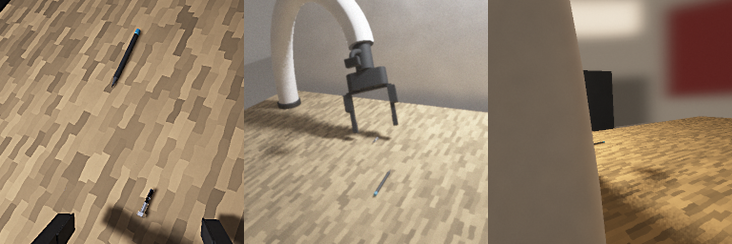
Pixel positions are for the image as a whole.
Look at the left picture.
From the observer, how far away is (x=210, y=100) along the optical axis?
0.742 feet

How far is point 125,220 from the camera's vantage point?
19.3cm

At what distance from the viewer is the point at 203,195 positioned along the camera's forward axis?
0.595 ft

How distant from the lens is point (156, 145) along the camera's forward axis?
220 mm

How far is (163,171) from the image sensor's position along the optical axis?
0.671 ft

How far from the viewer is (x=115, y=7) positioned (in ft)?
1.14

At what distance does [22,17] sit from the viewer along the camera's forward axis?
0.41 m

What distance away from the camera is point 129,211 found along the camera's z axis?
196 mm
